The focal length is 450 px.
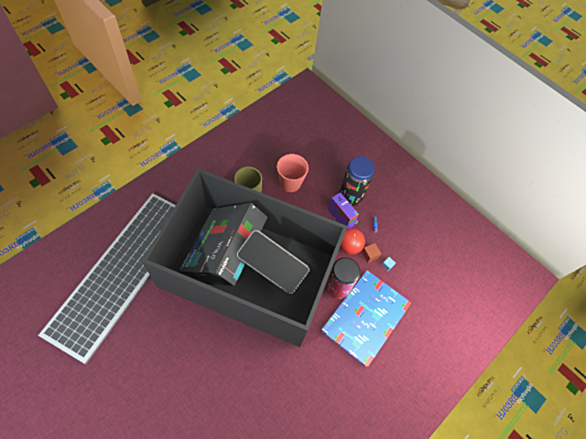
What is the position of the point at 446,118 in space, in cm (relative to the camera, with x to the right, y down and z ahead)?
(41.4, -27.3, 122.0)

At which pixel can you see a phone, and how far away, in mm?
(273, 262), 1023 mm

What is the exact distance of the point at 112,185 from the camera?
6.498ft

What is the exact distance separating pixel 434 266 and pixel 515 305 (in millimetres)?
223

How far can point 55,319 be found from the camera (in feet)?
3.43

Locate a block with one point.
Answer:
(371,252)

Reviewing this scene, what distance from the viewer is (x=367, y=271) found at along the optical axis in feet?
3.82

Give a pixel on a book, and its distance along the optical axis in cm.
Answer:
(366,318), 110.7 cm

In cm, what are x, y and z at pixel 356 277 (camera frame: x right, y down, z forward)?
(14.6, 13.3, 103.7)

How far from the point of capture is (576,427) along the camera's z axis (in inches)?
66.08

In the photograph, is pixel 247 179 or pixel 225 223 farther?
pixel 247 179

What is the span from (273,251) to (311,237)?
0.15m

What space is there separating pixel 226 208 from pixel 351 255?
34.8cm

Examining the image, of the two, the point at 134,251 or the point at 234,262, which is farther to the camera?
the point at 134,251

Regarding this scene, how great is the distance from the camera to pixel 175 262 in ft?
3.75

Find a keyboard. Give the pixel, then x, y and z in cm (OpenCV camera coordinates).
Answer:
(108, 285), at (-44.4, 16.0, 108.9)

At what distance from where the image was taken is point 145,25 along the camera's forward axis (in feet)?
8.00

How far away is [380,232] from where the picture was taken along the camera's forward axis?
1.23 m

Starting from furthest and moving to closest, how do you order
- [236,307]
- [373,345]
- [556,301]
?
[556,301]
[373,345]
[236,307]

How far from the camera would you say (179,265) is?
1.14 meters

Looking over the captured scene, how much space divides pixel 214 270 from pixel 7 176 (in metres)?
1.47
